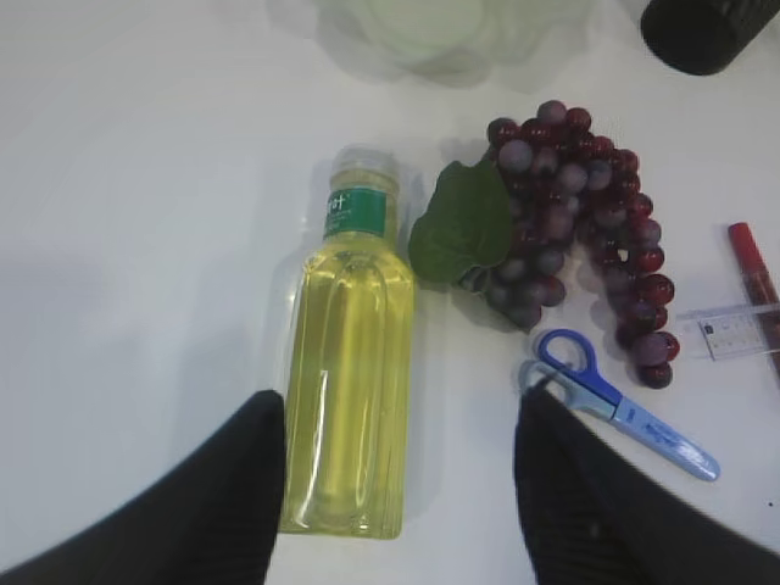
> Judging by the image, how wide do you think the bottle at column 347, row 395 is? [cm] Tell me briefly.
5.7 cm wide.
> How long is the bottle at column 347, row 395 physically? [cm] Tell me briefly.
20.3 cm.
> Tell which is farther away: the blue scissors at column 589, row 393 or the bottle at column 347, row 395. Answer in a sentence.
I'd go with the blue scissors.
